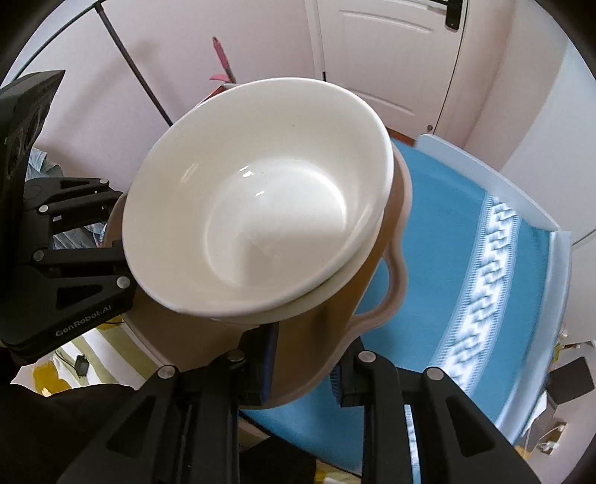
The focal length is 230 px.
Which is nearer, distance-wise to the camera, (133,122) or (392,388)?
(392,388)

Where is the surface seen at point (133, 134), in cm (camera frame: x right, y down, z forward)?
(-53.8, -39.0, 52.9)

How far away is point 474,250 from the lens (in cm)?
18.9

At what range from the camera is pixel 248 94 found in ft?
0.336

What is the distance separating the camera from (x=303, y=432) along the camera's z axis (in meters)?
0.155

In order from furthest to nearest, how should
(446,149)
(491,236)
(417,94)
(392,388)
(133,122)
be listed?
(417,94), (133,122), (446,149), (491,236), (392,388)

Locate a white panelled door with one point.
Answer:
[387,63]

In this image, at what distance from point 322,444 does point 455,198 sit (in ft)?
0.947

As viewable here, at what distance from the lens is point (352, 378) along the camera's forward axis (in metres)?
0.070

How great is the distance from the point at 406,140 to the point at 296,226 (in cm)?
130.6

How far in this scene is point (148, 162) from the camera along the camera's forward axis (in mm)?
100

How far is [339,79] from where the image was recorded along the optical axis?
0.979 m

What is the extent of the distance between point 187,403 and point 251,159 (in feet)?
0.434

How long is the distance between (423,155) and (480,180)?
0.084 meters

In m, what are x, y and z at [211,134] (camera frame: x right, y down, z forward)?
(-0.053, -0.072, 0.118)

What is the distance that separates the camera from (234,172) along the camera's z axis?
133 mm

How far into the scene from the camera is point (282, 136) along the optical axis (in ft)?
0.392

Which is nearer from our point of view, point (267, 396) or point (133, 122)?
point (267, 396)

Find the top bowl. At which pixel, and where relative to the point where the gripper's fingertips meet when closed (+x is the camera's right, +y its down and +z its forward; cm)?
(257, 200), offset (-2.4, -6.7, -0.1)
